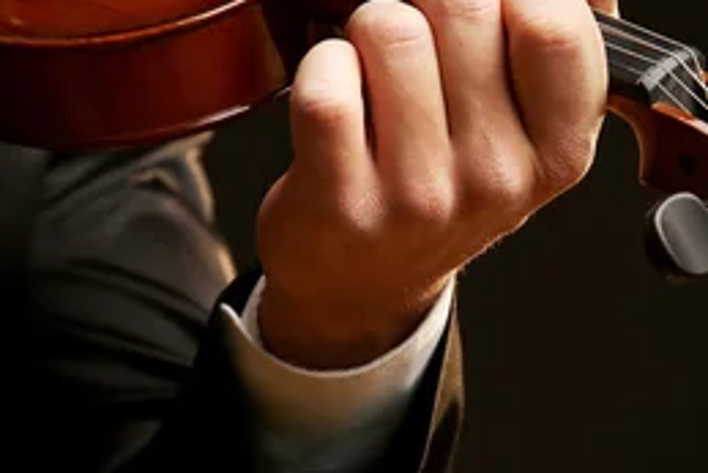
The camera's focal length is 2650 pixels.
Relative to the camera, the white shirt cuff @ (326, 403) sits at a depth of 799 mm.
